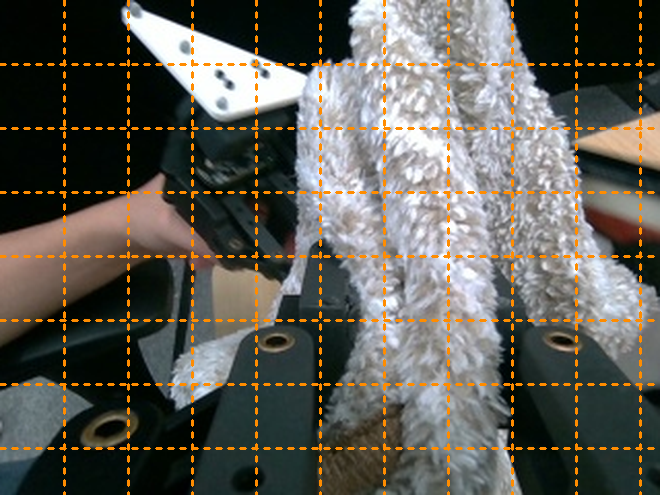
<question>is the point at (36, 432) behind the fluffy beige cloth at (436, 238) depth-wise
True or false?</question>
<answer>true</answer>
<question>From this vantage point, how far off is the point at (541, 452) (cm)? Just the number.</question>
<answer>6.4</answer>
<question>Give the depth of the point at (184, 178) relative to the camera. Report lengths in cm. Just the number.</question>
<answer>23.9</answer>
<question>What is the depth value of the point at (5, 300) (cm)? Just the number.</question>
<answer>34.4</answer>
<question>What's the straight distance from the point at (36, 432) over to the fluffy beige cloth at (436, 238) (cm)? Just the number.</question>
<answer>146.6</answer>
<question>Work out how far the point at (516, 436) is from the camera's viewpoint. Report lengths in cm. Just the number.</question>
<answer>7.1</answer>
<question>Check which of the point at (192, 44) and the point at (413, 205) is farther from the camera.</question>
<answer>point at (192, 44)</answer>
